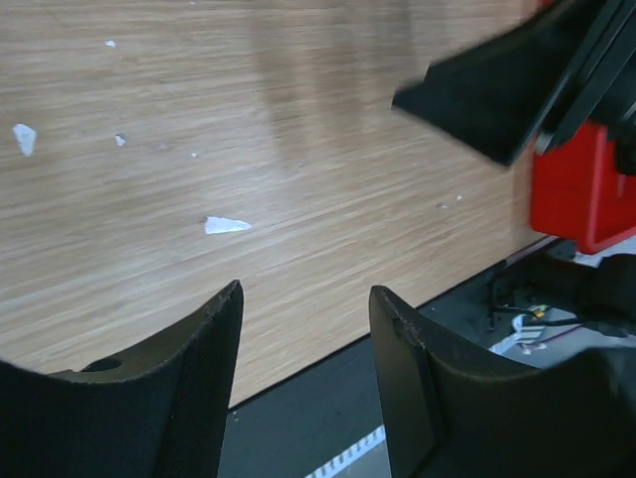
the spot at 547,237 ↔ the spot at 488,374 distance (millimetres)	558
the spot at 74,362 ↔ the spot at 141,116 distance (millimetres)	159
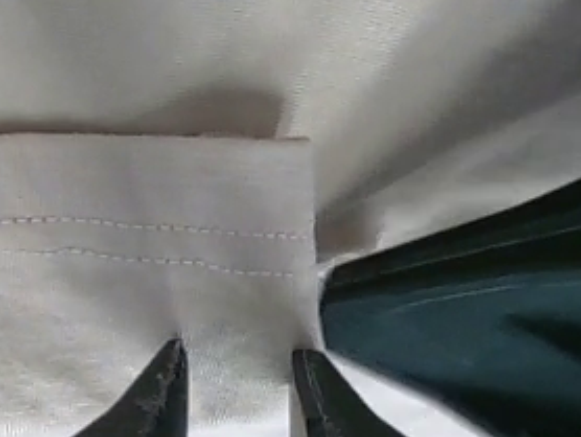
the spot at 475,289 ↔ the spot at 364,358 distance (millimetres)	27
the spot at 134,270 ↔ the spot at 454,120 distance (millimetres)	69
